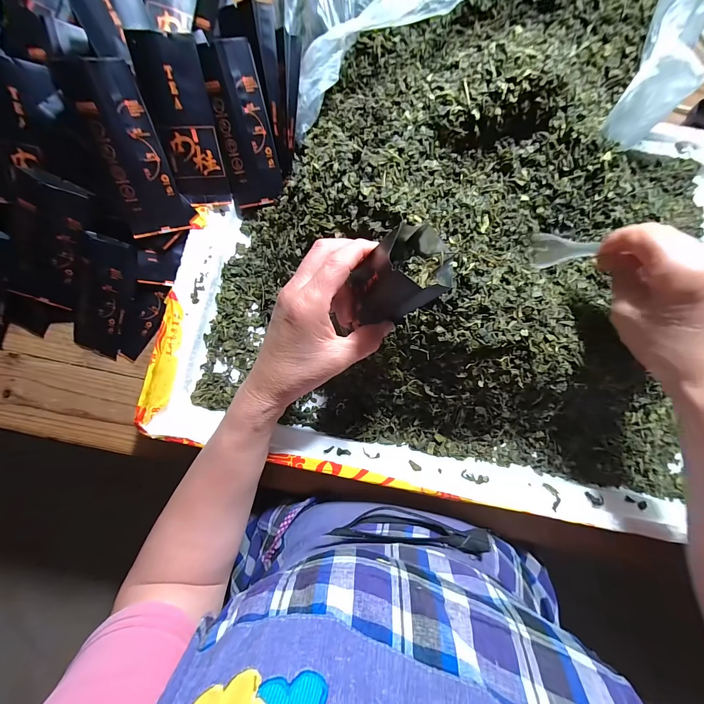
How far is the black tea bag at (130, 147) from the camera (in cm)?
28.0
